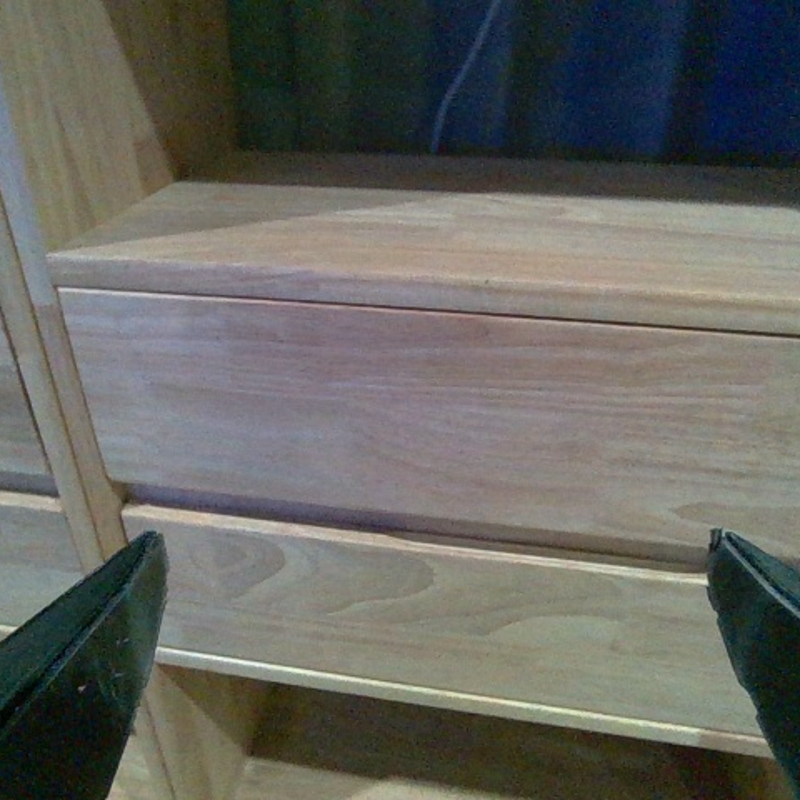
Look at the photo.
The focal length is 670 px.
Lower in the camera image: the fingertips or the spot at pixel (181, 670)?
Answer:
The spot at pixel (181, 670) is lower in the camera image.
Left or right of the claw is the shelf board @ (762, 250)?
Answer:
My answer: right.
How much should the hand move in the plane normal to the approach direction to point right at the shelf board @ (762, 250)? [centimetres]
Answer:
Move the gripper 19.7cm right and 3.4cm down.
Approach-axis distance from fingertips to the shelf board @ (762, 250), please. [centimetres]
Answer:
Roughly 27.2cm ahead of the tips.
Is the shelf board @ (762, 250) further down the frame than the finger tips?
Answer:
No.
